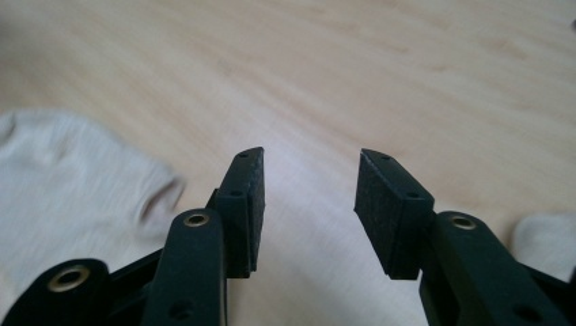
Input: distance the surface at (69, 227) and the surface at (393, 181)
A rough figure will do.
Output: 0.16 m
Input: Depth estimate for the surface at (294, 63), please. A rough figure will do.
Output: 0.23 m
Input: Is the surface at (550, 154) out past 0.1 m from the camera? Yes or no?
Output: yes
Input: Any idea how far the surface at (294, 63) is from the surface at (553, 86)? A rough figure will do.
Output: 0.20 m
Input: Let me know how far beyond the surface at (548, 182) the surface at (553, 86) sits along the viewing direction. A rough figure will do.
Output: 0.05 m
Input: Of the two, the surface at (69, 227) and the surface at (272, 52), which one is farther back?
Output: the surface at (272, 52)
